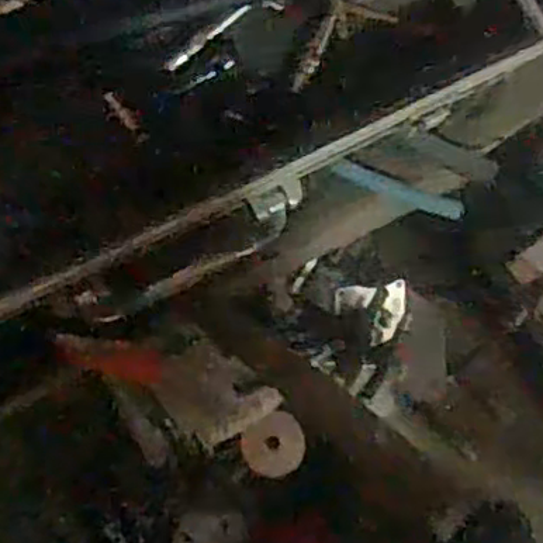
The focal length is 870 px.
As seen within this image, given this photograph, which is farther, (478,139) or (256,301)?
(256,301)

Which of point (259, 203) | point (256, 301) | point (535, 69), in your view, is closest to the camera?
point (259, 203)

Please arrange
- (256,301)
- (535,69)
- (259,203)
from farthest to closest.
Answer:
(256,301) → (535,69) → (259,203)

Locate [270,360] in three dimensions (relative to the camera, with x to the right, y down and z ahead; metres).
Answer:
(-0.002, 0.125, 1.255)

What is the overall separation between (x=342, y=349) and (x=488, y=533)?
1.042 feet

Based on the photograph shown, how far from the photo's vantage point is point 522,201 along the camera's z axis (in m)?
1.257

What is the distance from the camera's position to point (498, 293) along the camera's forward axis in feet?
4.182

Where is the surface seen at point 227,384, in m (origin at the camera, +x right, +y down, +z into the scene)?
(-0.064, 0.159, 1.252)

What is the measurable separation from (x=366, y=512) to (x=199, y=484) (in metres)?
0.245

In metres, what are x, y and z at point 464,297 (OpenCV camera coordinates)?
(0.273, 0.035, 1.270)

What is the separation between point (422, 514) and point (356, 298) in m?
0.328

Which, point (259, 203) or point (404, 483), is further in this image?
point (404, 483)

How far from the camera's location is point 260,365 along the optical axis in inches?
49.19

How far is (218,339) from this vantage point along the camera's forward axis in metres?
1.244

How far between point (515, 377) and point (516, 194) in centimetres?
25.9

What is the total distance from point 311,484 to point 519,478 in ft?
0.963

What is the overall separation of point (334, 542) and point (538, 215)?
0.545 meters

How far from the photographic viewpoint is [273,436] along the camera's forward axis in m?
1.258

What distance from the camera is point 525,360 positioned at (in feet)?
4.205

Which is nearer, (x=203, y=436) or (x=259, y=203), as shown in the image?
(x=259, y=203)

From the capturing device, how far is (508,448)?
1297mm

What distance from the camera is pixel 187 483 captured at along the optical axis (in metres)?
1.260

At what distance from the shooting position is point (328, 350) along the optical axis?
124.9 centimetres
